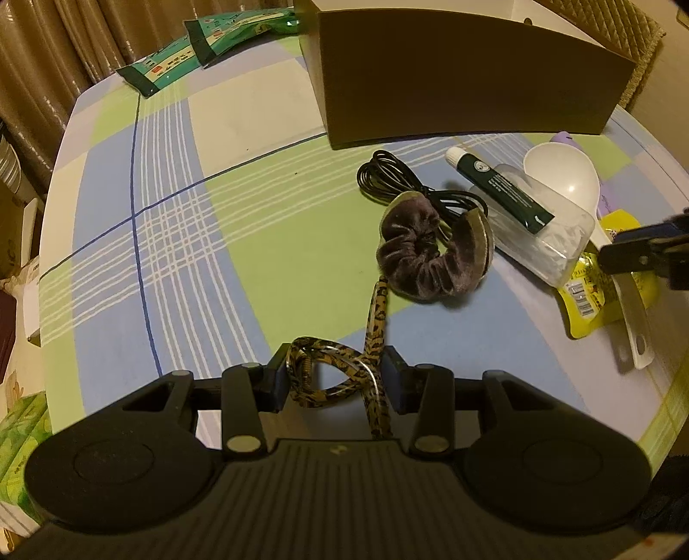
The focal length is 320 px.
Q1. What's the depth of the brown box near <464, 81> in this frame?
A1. That's 20.7cm.

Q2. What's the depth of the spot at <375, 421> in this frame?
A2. That's 13.4cm.

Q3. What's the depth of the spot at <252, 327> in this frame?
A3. That's 18.4cm.

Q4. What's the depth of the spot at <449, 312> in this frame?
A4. That's 18.0cm.

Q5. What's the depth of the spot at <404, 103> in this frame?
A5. That's 22.2cm.

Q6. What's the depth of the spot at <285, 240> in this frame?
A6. That's 21.4cm.

